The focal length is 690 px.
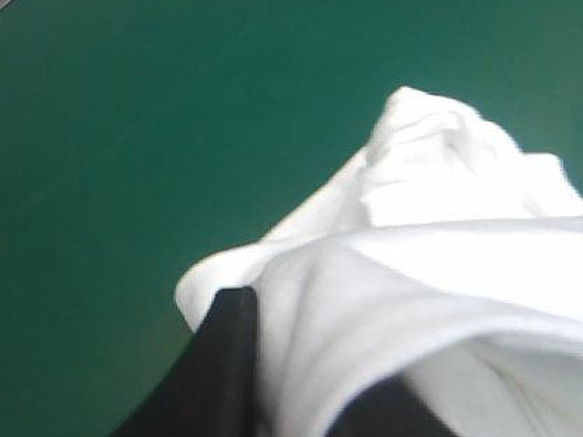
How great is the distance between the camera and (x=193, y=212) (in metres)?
0.355

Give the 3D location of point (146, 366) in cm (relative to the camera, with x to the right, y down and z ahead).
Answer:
(-6.7, 6.8, 32.4)

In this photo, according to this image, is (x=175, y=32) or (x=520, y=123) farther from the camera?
(x=175, y=32)

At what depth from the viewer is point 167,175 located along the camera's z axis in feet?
1.220

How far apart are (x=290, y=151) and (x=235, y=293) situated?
9.49 inches

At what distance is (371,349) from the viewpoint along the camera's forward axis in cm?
9.6

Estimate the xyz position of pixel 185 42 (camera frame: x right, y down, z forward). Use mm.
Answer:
(-65, -108, 416)

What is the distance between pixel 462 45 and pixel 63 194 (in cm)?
23.2

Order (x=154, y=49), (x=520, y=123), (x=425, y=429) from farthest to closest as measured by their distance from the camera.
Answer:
(x=154, y=49)
(x=520, y=123)
(x=425, y=429)

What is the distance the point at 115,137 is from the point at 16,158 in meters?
0.069

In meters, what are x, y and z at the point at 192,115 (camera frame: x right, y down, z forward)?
(-0.056, -0.059, 0.386)

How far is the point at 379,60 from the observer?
360mm

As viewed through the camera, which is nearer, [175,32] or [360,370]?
[360,370]

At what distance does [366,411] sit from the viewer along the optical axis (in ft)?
0.271

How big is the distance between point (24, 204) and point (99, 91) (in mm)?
83

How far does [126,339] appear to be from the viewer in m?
0.334

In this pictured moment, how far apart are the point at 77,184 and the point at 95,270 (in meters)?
0.059

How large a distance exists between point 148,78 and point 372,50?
0.138 m

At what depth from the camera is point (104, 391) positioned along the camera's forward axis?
12.79 inches

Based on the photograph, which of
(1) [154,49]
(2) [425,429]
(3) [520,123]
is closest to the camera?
(2) [425,429]

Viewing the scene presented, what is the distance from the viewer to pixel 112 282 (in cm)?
35.1

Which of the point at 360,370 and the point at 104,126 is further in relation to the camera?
the point at 104,126

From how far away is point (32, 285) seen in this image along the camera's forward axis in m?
0.367
